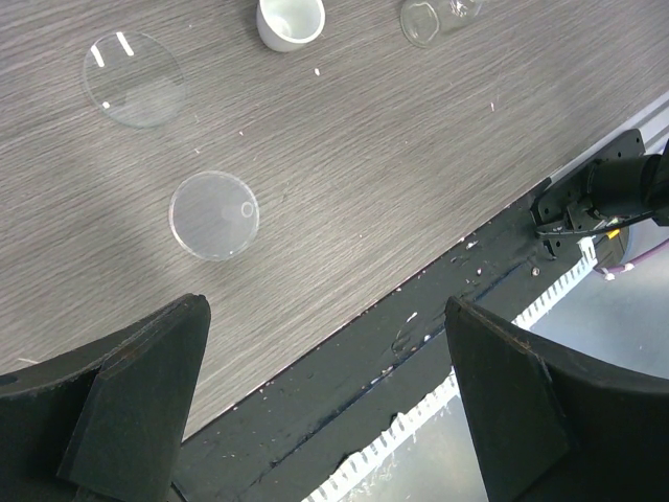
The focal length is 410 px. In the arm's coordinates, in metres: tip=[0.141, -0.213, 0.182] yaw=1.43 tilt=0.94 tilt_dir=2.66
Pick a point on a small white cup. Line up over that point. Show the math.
Small white cup: at (289, 23)
Spot straight below the gripper: (231, 274)
Error right in the picture ≈ 0.036 m
Error up in the picture ≈ 0.182 m
Picture right, in the arm's axes = (cos(yaw), sin(yaw)) = (cos(1.43), sin(1.43)) = (0.140, 0.990)
Picture up, in the arm's axes = (-sin(yaw), cos(yaw)) = (-0.990, 0.140)
Move = error right * picture right + error up * picture up = 0.036 * (0.140, 0.990) + 0.182 * (-0.990, 0.140) = (-0.175, 0.061) m
New position = tip + move = (0.141, -0.213) + (-0.175, 0.061) = (-0.034, -0.152) m
Distance to move = sqrt((-0.175)^2 + 0.061^2) = 0.185 m
Lined up before the move (within 0.02 m)? 0.185 >= 0.02, so no
